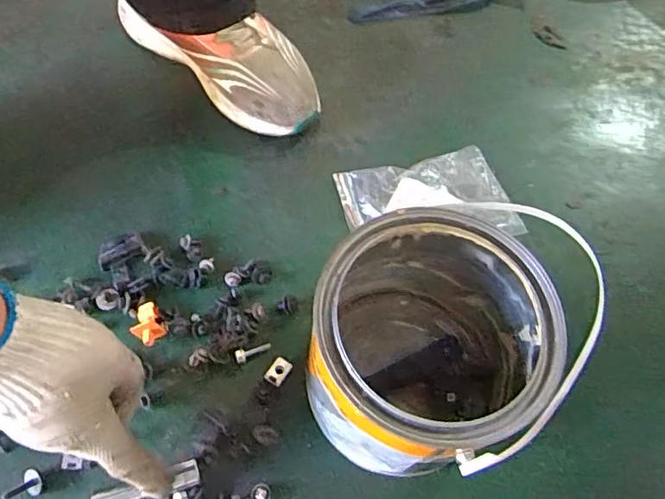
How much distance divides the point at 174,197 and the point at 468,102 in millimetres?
355

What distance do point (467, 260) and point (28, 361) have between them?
30.5 centimetres

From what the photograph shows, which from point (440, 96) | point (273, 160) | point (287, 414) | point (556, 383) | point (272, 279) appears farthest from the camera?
point (440, 96)

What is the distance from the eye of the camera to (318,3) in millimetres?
708

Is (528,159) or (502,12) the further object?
(502,12)

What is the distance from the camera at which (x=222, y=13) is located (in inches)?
21.86

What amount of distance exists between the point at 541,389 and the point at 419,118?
377 mm

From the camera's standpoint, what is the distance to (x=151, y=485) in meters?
0.40

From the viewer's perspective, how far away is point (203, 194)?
56.0 centimetres

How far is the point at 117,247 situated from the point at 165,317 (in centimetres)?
8.3

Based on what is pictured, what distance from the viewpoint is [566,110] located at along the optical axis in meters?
0.65

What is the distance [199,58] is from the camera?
59.0 cm

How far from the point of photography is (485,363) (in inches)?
19.39

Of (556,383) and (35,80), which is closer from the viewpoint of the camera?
(556,383)

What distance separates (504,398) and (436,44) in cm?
43.9

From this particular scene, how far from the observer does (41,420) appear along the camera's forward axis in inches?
13.18

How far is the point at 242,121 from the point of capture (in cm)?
59.3

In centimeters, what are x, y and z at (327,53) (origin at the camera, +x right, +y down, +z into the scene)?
(-0.6, -23.4, 67.1)

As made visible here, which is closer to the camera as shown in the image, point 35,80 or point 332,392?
point 332,392

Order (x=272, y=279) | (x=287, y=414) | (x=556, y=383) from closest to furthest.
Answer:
(x=556, y=383)
(x=287, y=414)
(x=272, y=279)

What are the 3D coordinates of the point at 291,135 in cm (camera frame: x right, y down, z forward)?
(-4.3, -12.0, 59.6)

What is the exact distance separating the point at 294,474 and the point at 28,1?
24.84 inches

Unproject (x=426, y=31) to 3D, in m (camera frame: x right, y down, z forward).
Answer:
(0.117, -0.272, 0.701)
